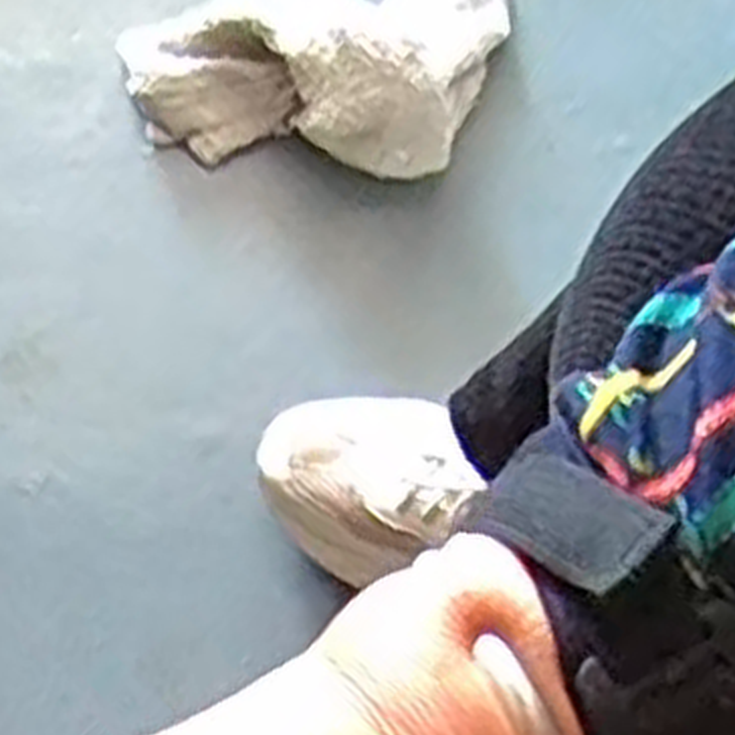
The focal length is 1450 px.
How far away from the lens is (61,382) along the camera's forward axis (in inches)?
31.79

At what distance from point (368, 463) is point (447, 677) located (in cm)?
45.7

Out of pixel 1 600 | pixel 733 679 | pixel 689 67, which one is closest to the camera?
pixel 733 679

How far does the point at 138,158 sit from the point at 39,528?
229 millimetres

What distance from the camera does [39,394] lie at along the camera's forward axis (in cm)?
80.4

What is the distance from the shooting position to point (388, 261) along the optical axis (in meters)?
0.85

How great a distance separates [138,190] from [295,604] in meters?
0.26

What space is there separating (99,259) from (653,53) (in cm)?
35.7

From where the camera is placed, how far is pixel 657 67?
2.964 feet

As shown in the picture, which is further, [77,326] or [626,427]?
[77,326]

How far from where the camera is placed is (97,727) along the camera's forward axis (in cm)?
74.6

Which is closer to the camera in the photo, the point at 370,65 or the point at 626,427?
the point at 626,427

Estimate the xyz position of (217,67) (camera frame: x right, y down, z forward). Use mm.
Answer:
(-86, -171, 830)

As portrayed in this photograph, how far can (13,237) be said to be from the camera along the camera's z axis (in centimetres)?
83.4

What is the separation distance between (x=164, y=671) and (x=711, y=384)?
1.720ft

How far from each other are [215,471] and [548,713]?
0.54m

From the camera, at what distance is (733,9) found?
3.008 ft

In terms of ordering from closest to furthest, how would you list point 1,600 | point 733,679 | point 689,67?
point 733,679 < point 1,600 < point 689,67

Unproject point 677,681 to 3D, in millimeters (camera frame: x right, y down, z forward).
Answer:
(58, 59, 276)

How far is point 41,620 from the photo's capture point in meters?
0.76

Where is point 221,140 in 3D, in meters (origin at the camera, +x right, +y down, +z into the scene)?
(-0.086, -0.133, 0.850)

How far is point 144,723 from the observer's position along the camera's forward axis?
29.48 inches

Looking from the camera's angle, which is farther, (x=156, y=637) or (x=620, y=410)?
(x=156, y=637)
